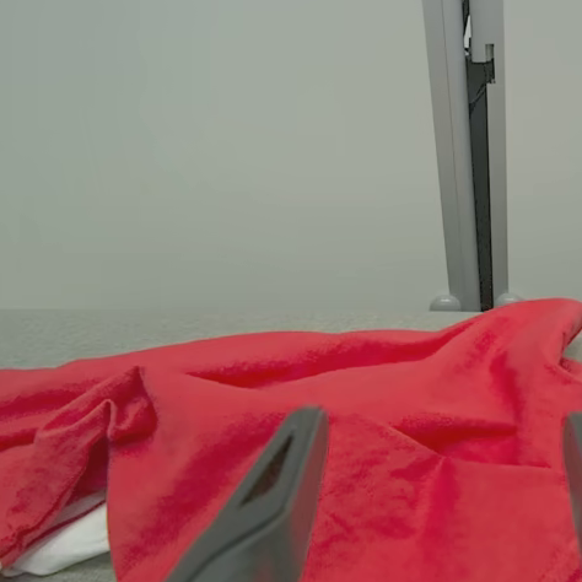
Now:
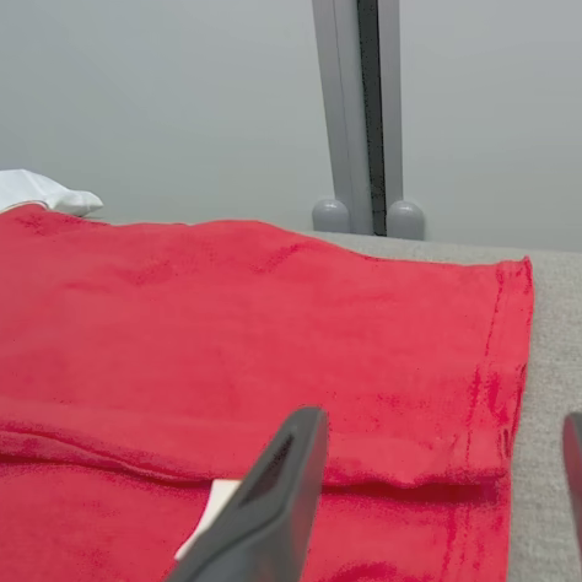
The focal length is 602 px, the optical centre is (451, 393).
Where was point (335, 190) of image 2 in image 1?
[450, 288]
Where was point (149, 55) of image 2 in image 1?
[305, 191]
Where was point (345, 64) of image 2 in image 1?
[462, 187]
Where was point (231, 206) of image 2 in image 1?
[362, 307]
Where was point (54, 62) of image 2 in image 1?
[231, 200]
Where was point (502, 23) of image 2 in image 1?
out of view
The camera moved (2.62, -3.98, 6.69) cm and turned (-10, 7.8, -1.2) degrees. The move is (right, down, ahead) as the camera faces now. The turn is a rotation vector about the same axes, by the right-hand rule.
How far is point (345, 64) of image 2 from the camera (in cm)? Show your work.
Match in image 1: (462, 187)
Lens distortion: small
Without the rotation = (462, 187) rotated by (10, -7.8, 1.2) degrees = (383, 58)
Parallax in x = 383 − 345 = 38 px
Pixels from centre = 383 − 451 = -68 px
Depth = (focal length × move right − pixels from centre × move ahead) ÷ parallax = (602 × 2.62 − (-68) × 6.69) ÷ 38 = (1577.24 − (-454.92)) ÷ 38 = 2032.16 ÷ 38 = 53.5 cm
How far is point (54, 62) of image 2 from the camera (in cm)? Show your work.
Match in image 1: (231, 200)
Lens distortion: too large to triangulate
Estimated depth ≈ 54.5 cm
